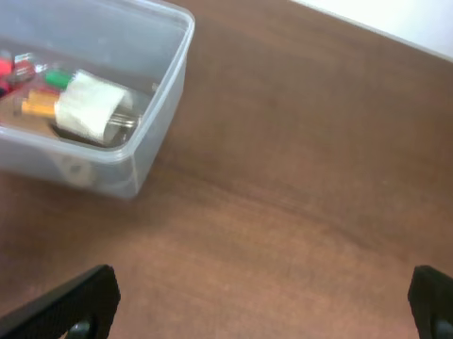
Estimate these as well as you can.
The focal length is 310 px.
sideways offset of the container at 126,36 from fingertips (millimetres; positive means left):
151
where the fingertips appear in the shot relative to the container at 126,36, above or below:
below
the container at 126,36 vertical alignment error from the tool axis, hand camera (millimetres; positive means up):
65
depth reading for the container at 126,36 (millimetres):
337
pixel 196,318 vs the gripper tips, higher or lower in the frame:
lower
